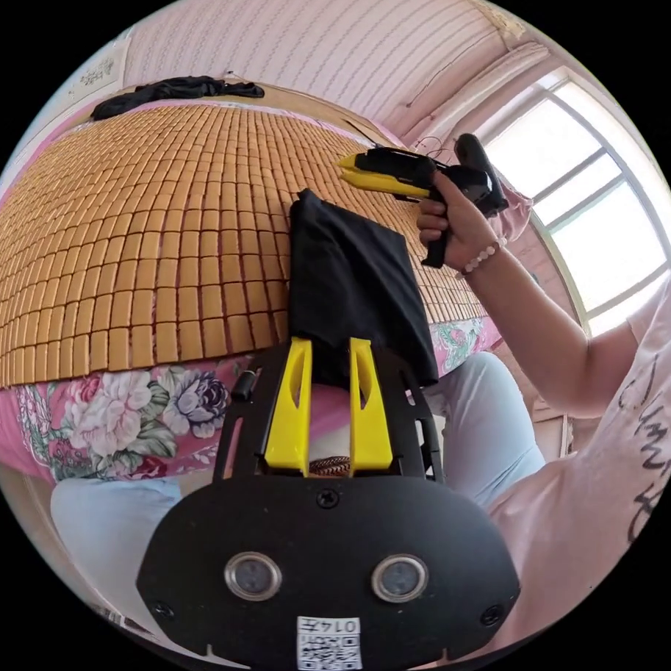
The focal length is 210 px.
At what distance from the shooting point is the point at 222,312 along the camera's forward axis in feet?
0.679

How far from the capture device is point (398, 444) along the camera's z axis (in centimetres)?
6.5

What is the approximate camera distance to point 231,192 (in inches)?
10.68

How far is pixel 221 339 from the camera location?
198 millimetres

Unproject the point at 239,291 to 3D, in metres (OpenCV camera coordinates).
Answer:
(-0.113, -0.052, 0.225)

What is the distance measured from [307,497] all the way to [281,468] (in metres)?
0.018

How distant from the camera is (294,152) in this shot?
415mm

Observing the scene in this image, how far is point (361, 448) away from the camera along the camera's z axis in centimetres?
6.4

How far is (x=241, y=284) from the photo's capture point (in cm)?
22.9

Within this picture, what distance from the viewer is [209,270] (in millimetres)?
214

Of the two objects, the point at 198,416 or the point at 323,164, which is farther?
the point at 323,164

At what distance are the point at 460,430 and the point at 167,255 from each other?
22.25 inches

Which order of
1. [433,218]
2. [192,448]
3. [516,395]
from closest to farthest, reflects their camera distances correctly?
[192,448]
[433,218]
[516,395]

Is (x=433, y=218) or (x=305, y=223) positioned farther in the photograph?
(x=305, y=223)

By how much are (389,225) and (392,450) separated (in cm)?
52.2

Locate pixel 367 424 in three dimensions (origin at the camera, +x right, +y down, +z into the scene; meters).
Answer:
(0.012, 0.033, 0.073)

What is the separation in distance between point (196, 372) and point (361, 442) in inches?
7.17

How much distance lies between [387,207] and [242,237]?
43.6 centimetres

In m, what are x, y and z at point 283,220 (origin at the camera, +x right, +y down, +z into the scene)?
(-0.084, -0.185, 0.299)

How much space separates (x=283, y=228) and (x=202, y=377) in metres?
0.244

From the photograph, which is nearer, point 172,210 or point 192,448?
point 192,448

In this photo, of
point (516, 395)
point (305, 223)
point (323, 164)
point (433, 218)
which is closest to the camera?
point (433, 218)

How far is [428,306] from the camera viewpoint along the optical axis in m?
0.407
